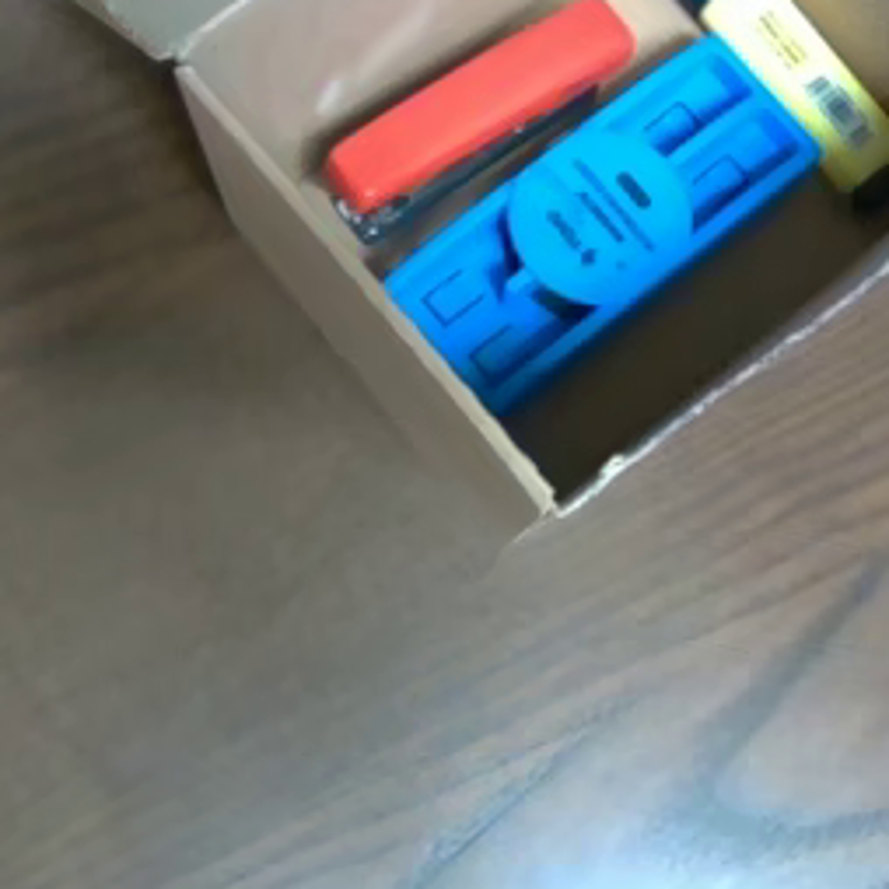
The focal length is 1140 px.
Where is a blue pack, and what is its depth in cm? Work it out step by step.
Position in the image: (673, 166)
Endpoints: (548, 150), (657, 288)
Size in the image = sqrt((657 - 548)^2 + (288 - 150)^2) = 176 px
Actual size: about 5.2 cm
Distance from the camera = focal length * actual size / size in the image = 1140 * 5.2 / 176 = 33.7 cm
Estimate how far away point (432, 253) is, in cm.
33.5
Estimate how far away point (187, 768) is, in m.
0.335
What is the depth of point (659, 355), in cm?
35.5
